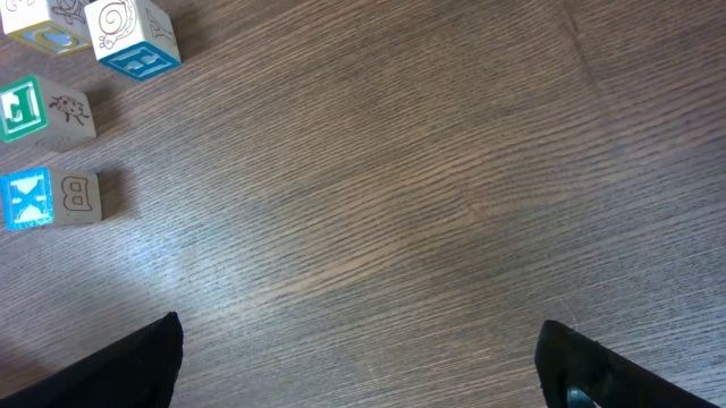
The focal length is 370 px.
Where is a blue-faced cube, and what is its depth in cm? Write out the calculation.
Location: (129, 24)
Opposite edges: (93, 47), (171, 27)
Span in the image = √((171 − 93)² + (47 − 27)²) = 81 px
True span ≈ 4.1 cm
Distance from the camera = focal length × true span / span in the image = 370 × 4.1 / 81 = 18.7 cm
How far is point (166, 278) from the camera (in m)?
0.209
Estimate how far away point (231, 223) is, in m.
0.205
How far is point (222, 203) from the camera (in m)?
0.206
